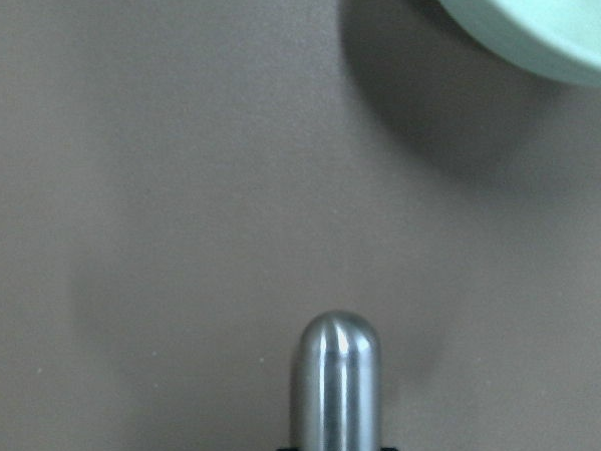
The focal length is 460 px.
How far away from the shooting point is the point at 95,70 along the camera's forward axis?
15.6 centimetres

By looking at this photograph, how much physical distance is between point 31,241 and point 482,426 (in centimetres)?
16.9

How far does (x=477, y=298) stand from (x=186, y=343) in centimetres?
10.2

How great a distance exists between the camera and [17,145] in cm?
15.7

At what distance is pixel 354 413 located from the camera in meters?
0.141

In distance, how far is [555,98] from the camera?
16.0cm

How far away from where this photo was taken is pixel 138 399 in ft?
0.529

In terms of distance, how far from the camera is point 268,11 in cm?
15.7

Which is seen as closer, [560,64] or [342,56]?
[560,64]

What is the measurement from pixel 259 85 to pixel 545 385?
0.145 meters

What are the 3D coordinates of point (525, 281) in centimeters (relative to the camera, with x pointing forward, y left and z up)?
(16.2, -7.8, -1.9)

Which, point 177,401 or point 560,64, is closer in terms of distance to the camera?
point 560,64

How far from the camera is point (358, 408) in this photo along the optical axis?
0.465ft

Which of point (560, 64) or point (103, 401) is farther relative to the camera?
point (103, 401)

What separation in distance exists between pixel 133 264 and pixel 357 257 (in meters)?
0.077

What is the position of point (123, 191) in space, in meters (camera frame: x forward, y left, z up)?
(0.158, 0.060, 0.012)

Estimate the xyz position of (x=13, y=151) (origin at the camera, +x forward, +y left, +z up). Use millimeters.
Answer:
(157, 98, 25)

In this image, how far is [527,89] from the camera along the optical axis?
0.160 m

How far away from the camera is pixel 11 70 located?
0.511ft

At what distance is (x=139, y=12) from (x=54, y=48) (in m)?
0.031

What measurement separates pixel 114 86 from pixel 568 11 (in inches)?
6.01
